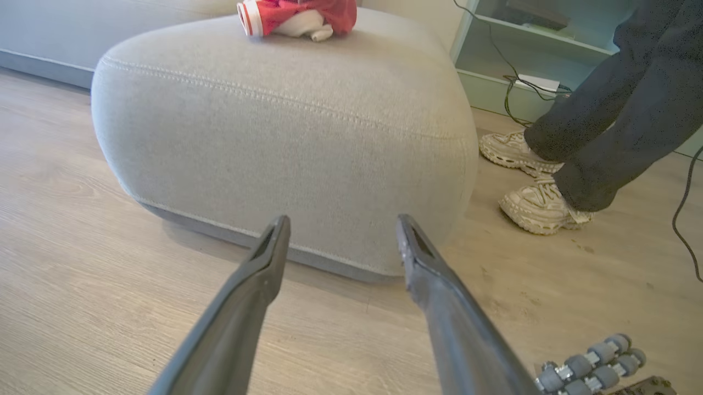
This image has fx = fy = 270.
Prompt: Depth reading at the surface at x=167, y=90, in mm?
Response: By my estimate, the surface at x=167, y=90 is 330 mm from the camera.

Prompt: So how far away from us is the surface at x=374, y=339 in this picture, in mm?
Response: The camera depth at the surface at x=374, y=339 is 448 mm.

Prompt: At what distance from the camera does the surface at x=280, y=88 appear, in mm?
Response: Seen from the camera, the surface at x=280, y=88 lies at a depth of 316 mm.

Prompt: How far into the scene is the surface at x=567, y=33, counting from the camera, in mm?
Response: The surface at x=567, y=33 has a depth from the camera of 1156 mm.

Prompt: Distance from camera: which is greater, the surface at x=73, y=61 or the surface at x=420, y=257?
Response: Between the surface at x=73, y=61 and the surface at x=420, y=257, the more distant from the lens is the surface at x=73, y=61.

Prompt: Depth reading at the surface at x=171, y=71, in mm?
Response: From the lens, the surface at x=171, y=71 is about 333 mm away.

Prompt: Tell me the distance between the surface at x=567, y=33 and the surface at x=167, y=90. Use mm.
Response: distance from the surface at x=567, y=33 to the surface at x=167, y=90 is roughly 1576 mm

